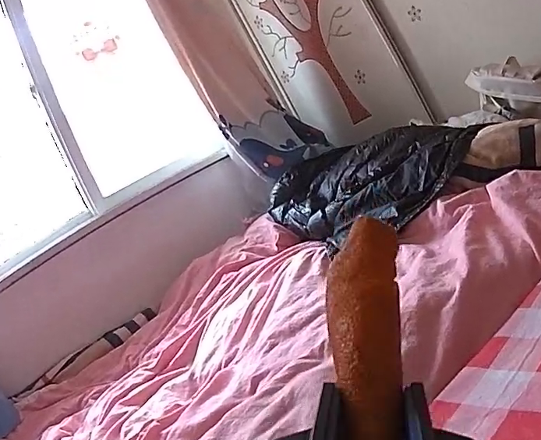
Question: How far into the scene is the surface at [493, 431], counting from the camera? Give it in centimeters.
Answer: The surface at [493, 431] sits about 34.6 centimeters away.

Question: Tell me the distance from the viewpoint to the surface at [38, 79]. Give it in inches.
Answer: It's about 66.2 inches away.

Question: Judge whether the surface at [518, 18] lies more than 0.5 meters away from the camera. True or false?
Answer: true

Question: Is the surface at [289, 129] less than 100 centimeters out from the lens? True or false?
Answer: false

